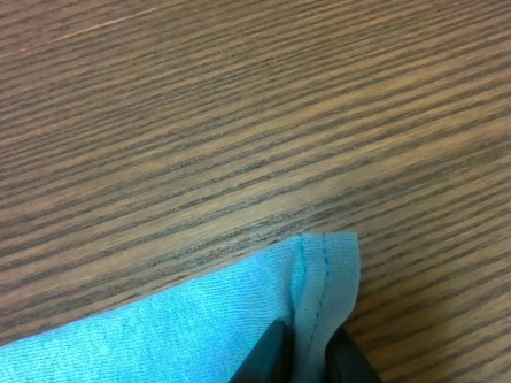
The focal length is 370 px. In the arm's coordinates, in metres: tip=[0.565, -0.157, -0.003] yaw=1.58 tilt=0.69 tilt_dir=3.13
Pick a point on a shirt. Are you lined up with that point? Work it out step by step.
Shirt: pixel (326, 270)
Where the gripper would land if it went straight down: (304, 342)
Gap right in the image: about 0.005 m
Gap up in the image: about 0.018 m
Image right, in the arm's axes = (cos(yaw), sin(yaw)) = (cos(1.58), sin(1.58)) = (-0.009, 1.000)
Image up, in the arm's axes = (-sin(yaw), cos(yaw)) = (-1.000, -0.009)
Move = gap right * image right + gap up * image up = 0.005 * (-0.009, 1.000) + 0.018 * (-1.000, -0.009) = (-0.018, 0.005) m
New position = tip + move = (0.565, -0.157) + (-0.018, 0.005) = (0.547, -0.152) m
Length of the move = sqrt((-0.018)^2 + 0.005^2) = 0.019 m
Lined up (within 0.02 m)? 0.019 < 0.02, so yes
